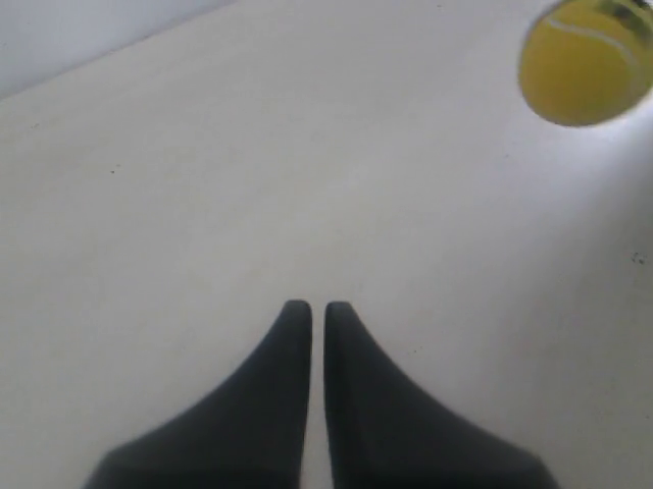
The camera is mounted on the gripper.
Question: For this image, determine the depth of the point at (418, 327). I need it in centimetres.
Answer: About 30 centimetres.

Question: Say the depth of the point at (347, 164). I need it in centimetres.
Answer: Approximately 40 centimetres.

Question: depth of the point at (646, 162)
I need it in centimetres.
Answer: The point at (646, 162) sits about 41 centimetres away.

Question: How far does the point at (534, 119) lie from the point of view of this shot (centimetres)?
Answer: Around 45 centimetres.

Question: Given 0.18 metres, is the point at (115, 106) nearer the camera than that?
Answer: No

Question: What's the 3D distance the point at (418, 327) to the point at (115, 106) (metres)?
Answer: They're about 0.32 metres apart.

